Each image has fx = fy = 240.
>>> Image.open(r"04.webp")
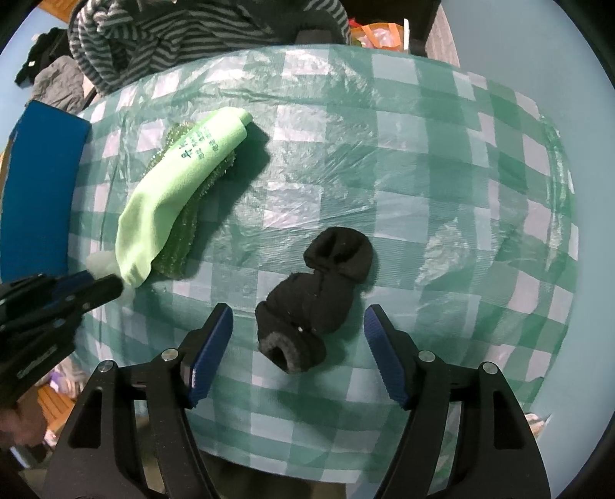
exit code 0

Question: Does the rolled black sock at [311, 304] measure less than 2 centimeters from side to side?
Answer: no

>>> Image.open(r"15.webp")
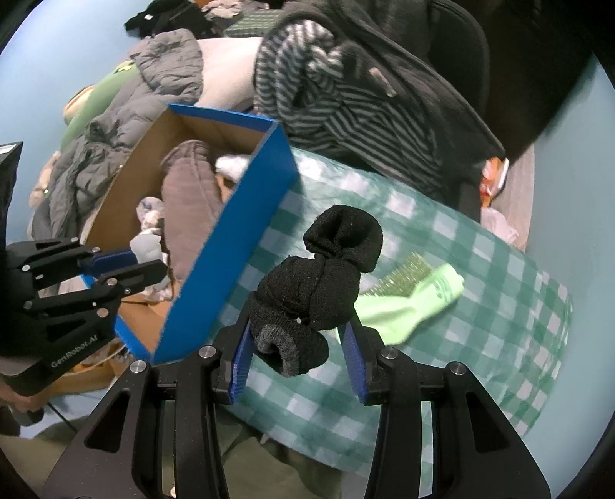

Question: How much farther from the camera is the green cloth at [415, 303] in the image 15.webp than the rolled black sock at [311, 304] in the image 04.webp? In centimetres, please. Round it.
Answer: 10 centimeters

